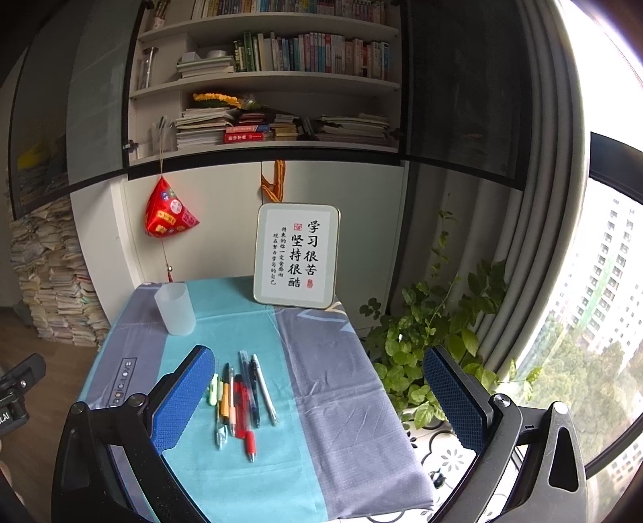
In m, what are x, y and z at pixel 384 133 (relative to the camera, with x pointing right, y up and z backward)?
(0.268, 0.581, -0.876)

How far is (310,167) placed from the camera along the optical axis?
2.583ft

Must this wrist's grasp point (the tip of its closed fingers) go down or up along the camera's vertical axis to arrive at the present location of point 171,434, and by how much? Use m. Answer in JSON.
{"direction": "down", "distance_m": 0.019}

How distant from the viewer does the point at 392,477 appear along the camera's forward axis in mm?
243

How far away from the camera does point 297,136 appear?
796 millimetres

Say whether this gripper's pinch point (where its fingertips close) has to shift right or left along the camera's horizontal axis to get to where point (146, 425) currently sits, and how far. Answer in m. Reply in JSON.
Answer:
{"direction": "left", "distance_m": 0.056}

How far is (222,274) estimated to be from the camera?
2.963 feet

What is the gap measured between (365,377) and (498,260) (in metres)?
0.502

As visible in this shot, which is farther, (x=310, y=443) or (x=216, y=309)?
(x=216, y=309)

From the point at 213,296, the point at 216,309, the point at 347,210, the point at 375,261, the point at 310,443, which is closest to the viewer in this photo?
the point at 310,443

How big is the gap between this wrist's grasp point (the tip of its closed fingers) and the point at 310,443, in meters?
0.266

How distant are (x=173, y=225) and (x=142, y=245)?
239 millimetres

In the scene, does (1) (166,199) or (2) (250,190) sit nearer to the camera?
(1) (166,199)

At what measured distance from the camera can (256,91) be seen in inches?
31.45

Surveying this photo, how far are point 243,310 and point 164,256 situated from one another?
506mm

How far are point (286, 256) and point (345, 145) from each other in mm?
488

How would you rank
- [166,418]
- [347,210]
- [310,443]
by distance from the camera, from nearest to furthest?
[166,418] → [310,443] → [347,210]

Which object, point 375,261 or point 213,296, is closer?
point 213,296

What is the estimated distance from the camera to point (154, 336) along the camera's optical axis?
453 millimetres

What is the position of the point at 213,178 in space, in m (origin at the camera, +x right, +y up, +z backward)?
(-0.355, 0.322, -0.729)

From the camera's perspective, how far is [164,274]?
85.0 cm

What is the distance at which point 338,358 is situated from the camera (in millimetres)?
450

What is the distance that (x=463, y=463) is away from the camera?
1.985 feet

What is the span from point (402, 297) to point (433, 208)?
0.466 meters

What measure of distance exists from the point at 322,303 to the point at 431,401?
1.240 feet

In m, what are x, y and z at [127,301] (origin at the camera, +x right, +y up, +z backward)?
(-0.544, -0.076, -0.544)

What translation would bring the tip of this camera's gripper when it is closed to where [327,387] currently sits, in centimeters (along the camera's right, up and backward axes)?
(1.3, -15.4, -26.1)
